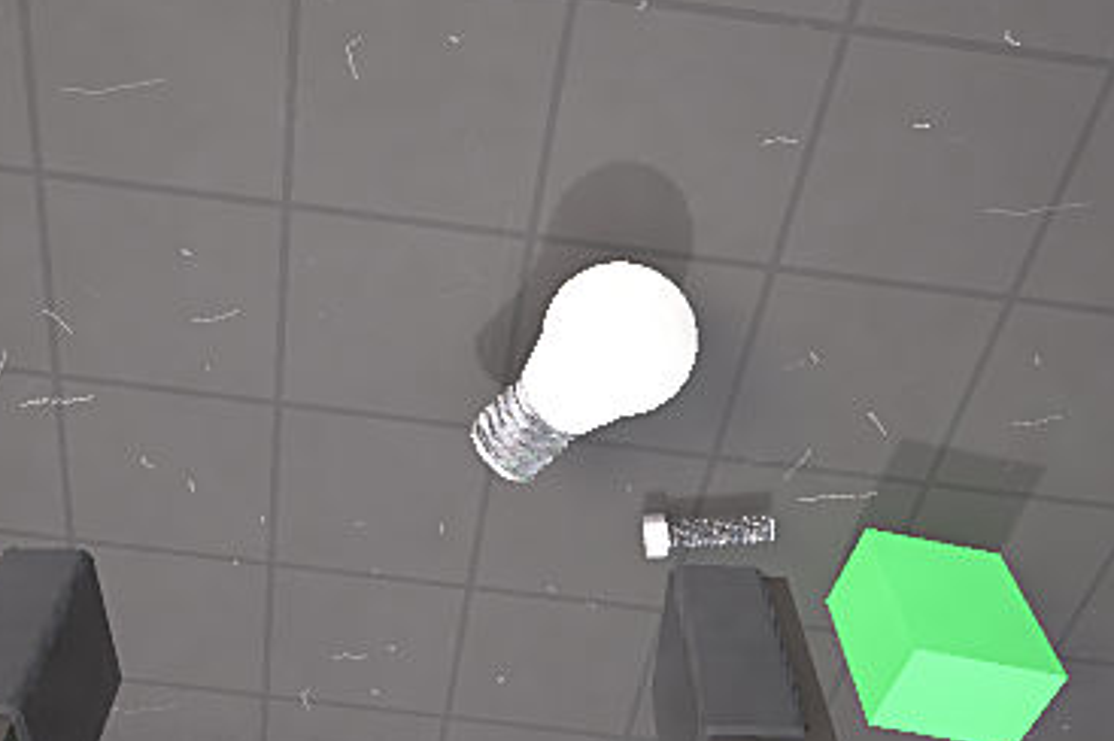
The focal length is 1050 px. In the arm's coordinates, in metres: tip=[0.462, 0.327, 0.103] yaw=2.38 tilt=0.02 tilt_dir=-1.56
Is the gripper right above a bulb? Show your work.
Bulb: pixel (590, 365)
Spot straight below the gripper: (442, 185)
Gap right in the image: about 0.028 m
Gap up in the image: about -0.022 m
Image right, in the arm's axes = (cos(yaw), sin(yaw)) = (cos(2.38), sin(2.38)) = (-0.724, 0.690)
Image up, in the arm's axes = (-sin(yaw), cos(yaw)) = (-0.690, -0.724)
Move = gap right * image right + gap up * image up = 0.028 * (-0.724, 0.690) + (-0.022) * (-0.690, -0.724) = (-0.005, 0.035) m
Target = tip + move = (0.462, 0.327) + (-0.005, 0.035) = (0.457, 0.362) m
Distance to move = sqrt((-0.005)^2 + 0.035^2) = 0.035 m
Lined up (within 0.02 m)? 0.035 >= 0.02, so no
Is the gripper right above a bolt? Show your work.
Bolt: pixel (702, 532)
Spot straight below the gripper: (442, 185)
Gap right in the image: about 0.059 m
Gap up in the image: about -0.081 m
Image right, in the arm's axes = (cos(yaw), sin(yaw)) = (cos(2.38), sin(2.38)) = (-0.724, 0.690)
Image up, in the arm's axes = (-sin(yaw), cos(yaw)) = (-0.690, -0.724)
Move = gap right * image right + gap up * image up = 0.059 * (-0.724, 0.690) + (-0.081) * (-0.690, -0.724) = (0.013, 0.099) m
Target = tip + move = (0.462, 0.327) + (0.013, 0.099) = (0.475, 0.426) m
Distance to move = sqrt(0.013^2 + 0.099^2) = 0.100 m
Lined up (within 0.02 m)? 0.100 >= 0.02, so no
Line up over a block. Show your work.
Block: pixel (942, 642)
Spot straight below the gripper: (442, 185)
Gap right in the image: about 0.104 m
Gap up in the image: about -0.085 m
Image right, in the arm's axes = (cos(yaw), sin(yaw)) = (cos(2.38), sin(2.38)) = (-0.724, 0.690)
Image up, in the arm's axes = (-sin(yaw), cos(yaw)) = (-0.690, -0.724)
Move = gap right * image right + gap up * image up = 0.104 * (-0.724, 0.690) + (-0.085) * (-0.690, -0.724) = (-0.017, 0.133) m
Target = tip + move = (0.462, 0.327) + (-0.017, 0.133) = (0.445, 0.460) m
Distance to move = sqrt((-0.017)^2 + 0.133^2) = 0.134 m
Already lined up (within 0.02 m)? 0.134 >= 0.02, so no
